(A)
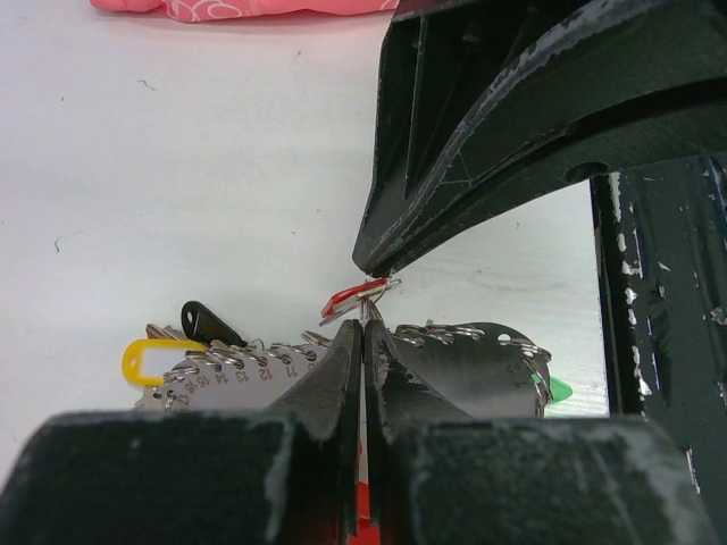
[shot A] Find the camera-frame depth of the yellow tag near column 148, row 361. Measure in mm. It's about 213 mm away.
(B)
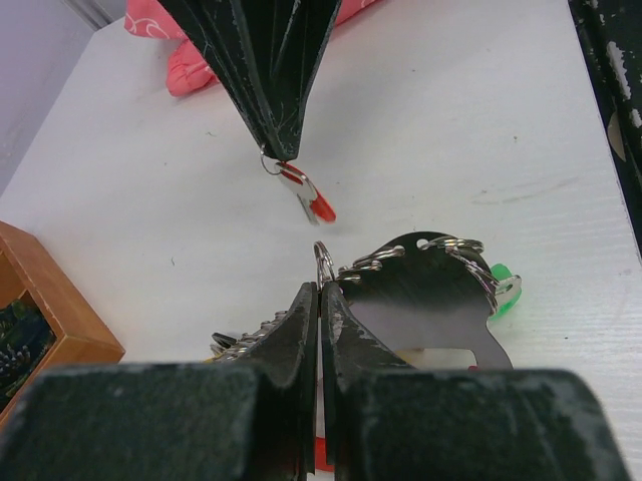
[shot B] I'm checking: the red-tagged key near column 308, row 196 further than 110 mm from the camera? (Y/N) Y
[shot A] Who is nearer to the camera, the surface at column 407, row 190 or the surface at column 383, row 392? the surface at column 383, row 392
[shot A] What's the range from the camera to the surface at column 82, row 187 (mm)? The surface at column 82, row 187 sits about 271 mm away.
